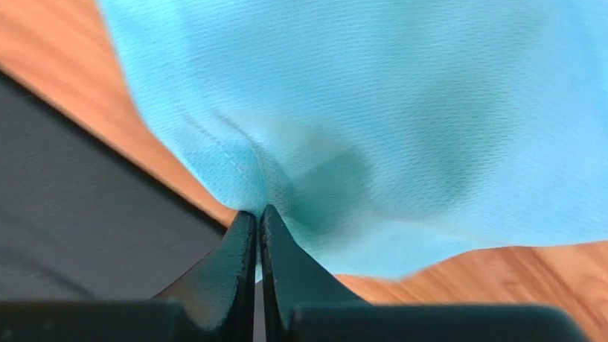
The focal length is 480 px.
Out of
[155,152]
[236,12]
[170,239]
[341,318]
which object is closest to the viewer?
[341,318]

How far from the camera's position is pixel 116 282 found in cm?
16.3

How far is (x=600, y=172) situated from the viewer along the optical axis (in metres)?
0.15

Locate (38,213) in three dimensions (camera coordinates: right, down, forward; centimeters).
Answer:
(-8.1, 1.3, 14.0)

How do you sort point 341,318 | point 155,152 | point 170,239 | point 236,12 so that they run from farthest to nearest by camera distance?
point 170,239
point 155,152
point 236,12
point 341,318

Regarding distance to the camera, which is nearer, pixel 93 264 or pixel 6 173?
pixel 6 173

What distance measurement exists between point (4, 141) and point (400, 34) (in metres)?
0.11

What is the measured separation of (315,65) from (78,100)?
0.06 metres

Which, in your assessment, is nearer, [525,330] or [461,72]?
[525,330]

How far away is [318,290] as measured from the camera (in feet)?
0.28

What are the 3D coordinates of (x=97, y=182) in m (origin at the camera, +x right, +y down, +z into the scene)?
(-0.061, 0.004, 0.136)

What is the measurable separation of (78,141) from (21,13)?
1.43 inches

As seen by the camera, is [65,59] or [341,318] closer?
[341,318]

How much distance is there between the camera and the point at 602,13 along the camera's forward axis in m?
0.12

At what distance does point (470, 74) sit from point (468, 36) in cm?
1.0

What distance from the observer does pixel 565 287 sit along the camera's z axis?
7.66 inches

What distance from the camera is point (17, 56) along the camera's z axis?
11.1 centimetres

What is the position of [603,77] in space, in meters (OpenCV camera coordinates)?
(0.079, -0.025, 0.133)

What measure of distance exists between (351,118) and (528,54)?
0.05 meters

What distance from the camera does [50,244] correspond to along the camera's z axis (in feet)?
0.48

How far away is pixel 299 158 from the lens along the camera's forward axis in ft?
0.45

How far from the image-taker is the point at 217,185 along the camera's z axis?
0.14 m
